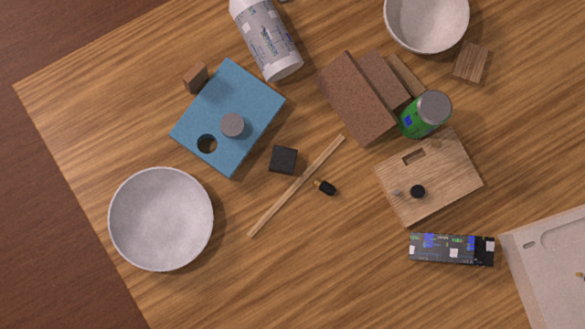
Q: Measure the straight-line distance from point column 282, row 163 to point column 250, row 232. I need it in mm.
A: 120
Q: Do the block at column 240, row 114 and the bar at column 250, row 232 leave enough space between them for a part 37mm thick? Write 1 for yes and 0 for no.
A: 1
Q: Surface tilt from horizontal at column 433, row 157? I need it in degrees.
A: 0
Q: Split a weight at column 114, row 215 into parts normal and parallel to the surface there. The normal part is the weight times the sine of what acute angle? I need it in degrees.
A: 35
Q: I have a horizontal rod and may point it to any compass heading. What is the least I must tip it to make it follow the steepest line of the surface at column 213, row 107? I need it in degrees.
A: 0
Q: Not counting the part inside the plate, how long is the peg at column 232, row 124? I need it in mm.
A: 26
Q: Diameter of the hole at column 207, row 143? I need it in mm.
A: 32
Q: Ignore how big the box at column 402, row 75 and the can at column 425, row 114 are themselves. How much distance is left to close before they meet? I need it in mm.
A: 10
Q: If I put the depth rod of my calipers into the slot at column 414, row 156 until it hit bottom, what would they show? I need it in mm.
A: 16
